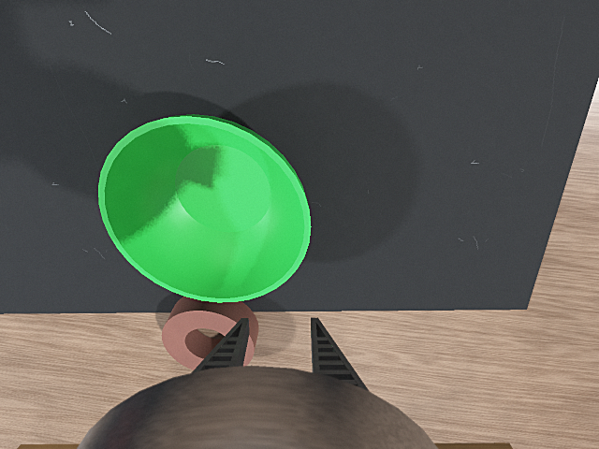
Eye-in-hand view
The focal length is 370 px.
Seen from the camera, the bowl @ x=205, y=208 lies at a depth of 21.4 centimetres.
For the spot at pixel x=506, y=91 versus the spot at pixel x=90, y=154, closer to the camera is the spot at pixel x=506, y=91.
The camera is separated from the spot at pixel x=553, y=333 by 25.0 centimetres.
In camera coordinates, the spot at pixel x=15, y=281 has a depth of 26.3 centimetres.
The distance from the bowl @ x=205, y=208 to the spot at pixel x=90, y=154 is 7.0 centimetres.
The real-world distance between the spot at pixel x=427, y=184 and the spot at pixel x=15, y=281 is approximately 28.6 centimetres.
